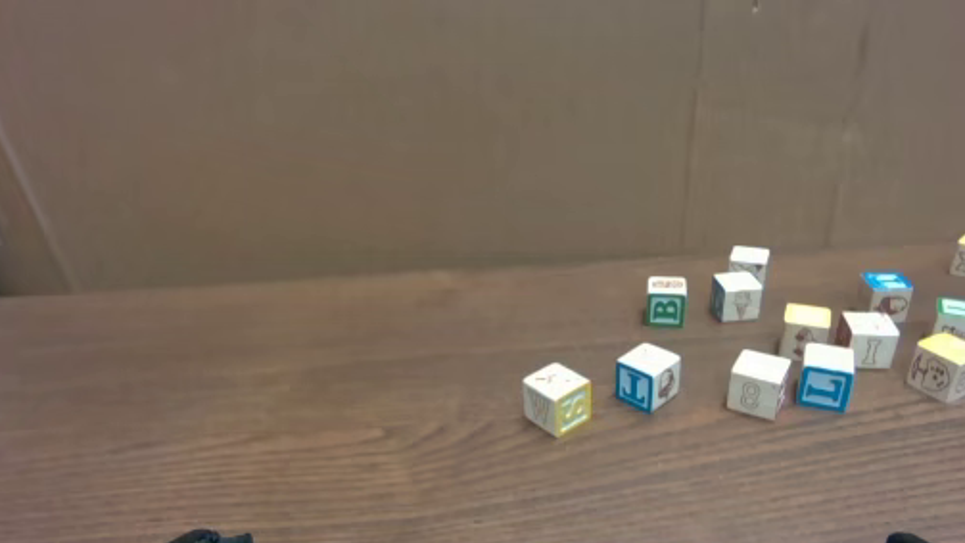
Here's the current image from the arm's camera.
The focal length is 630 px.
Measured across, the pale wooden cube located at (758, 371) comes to 1.2 in.
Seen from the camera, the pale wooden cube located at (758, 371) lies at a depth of 15.1 in.
